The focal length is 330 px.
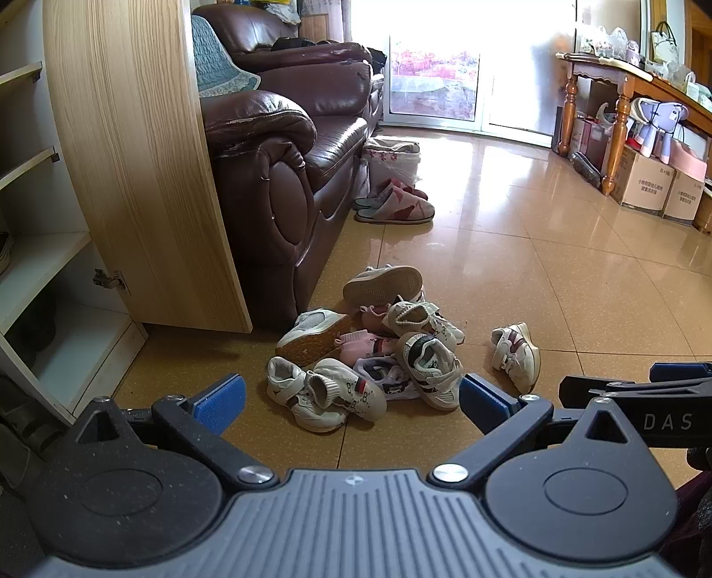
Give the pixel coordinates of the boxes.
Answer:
[641,189]

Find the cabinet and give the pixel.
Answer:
(40, 267)

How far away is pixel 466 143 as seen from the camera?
1834mm

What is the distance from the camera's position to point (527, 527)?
0.041 metres

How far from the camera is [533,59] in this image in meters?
1.594

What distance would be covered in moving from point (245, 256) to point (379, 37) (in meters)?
2.110

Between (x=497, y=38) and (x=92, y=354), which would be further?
(x=497, y=38)

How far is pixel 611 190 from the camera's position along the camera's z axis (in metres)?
1.317

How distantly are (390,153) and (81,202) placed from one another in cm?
94.6

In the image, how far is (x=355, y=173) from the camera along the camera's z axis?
109.6 centimetres

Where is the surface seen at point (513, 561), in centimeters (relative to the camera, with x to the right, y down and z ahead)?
(2.5, 4.1, 3.5)

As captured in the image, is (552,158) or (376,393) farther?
(552,158)

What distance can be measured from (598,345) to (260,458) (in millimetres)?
766

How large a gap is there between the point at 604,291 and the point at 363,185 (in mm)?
916

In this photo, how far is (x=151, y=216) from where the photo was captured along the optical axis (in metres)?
0.432

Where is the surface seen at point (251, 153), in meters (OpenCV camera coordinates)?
(-0.144, -0.202, 0.422)

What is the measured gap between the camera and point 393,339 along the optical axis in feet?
1.971

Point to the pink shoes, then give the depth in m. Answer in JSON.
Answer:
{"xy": [363, 345], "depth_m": 0.591}

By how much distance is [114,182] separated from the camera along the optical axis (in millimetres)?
392

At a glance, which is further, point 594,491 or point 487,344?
point 487,344
